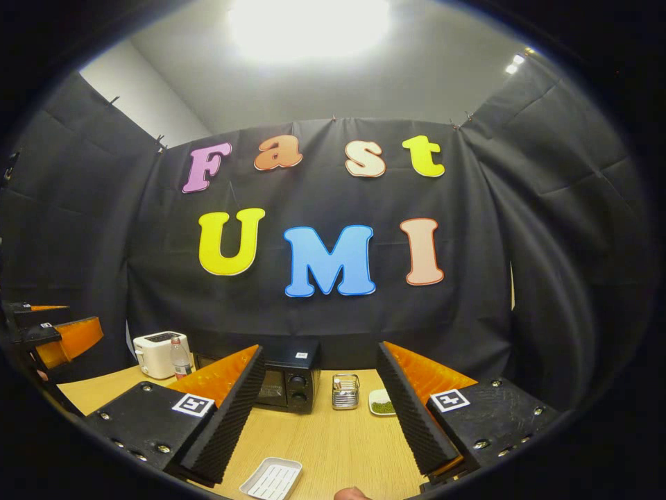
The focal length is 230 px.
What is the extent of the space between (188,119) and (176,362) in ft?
8.206

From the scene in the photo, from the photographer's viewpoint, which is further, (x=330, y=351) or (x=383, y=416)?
(x=330, y=351)

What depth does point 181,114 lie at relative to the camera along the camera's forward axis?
1.479 meters

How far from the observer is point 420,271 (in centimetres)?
83.3

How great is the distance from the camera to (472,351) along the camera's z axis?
0.711 m

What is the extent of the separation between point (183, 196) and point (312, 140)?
731mm

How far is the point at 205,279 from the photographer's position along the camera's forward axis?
82.1cm

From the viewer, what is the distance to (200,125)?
1.774m

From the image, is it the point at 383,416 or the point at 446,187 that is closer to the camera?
the point at 383,416

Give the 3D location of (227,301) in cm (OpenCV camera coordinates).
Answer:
(-42.4, 23.7, 80.3)

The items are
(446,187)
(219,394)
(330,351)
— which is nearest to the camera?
(219,394)

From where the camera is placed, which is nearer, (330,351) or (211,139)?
(330,351)

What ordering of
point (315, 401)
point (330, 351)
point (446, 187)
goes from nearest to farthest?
1. point (315, 401)
2. point (330, 351)
3. point (446, 187)

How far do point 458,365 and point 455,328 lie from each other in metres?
0.190

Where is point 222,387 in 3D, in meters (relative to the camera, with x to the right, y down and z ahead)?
(-0.053, 0.078, 0.080)

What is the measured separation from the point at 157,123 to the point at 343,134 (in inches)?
70.06

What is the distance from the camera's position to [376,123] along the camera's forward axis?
1074 millimetres

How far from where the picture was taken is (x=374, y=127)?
1.061 meters

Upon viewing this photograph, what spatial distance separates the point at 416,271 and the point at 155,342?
0.982m

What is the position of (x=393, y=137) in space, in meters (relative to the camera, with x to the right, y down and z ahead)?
(0.336, -0.691, 1.037)

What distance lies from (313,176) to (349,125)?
0.468 m

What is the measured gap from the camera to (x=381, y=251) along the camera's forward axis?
858 mm

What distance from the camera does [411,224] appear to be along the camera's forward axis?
0.886 m
